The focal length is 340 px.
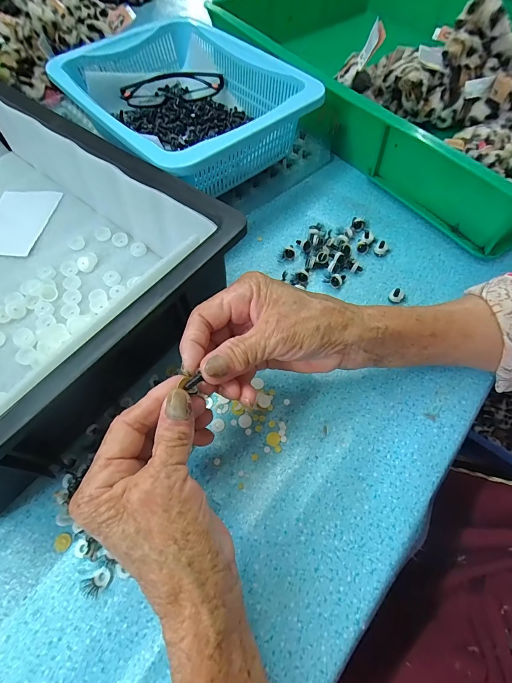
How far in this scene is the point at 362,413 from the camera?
0.899ft

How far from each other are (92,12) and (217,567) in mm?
724

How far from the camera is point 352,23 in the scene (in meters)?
0.623

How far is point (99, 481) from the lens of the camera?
0.178 m

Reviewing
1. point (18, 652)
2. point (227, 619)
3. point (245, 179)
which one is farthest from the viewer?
point (245, 179)

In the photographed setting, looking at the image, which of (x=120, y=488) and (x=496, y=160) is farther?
(x=496, y=160)

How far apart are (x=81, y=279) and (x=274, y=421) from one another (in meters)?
0.243

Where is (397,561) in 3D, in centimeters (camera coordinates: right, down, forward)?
(9.8, 15.3, 23.4)

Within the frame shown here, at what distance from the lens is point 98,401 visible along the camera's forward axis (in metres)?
0.282

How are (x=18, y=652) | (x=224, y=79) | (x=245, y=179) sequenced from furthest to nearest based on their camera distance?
(x=224, y=79)
(x=245, y=179)
(x=18, y=652)

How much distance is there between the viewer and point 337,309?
22.0 cm

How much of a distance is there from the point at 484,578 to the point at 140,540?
1.231 ft

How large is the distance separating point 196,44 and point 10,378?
464 mm

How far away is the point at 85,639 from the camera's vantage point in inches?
8.53

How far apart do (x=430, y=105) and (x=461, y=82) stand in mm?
39

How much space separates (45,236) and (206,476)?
31.7 centimetres

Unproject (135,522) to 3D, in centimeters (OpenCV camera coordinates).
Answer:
(-5.9, 8.9, 16.5)

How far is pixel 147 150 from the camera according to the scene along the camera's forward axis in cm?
30.5

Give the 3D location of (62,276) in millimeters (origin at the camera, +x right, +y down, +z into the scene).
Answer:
(-198, -66, 343)

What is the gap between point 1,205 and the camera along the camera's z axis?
0.393 m

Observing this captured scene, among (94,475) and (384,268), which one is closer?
(94,475)

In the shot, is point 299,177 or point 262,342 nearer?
point 262,342

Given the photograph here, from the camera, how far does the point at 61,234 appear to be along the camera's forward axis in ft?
1.225
